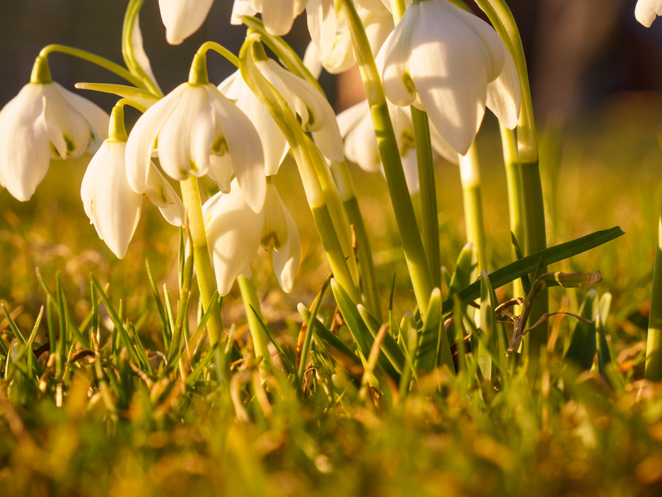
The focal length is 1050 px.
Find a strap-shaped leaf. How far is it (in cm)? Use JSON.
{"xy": [533, 261], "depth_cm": 20.0}
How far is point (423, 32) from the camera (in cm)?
17.8
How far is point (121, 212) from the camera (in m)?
0.194
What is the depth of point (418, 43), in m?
0.178
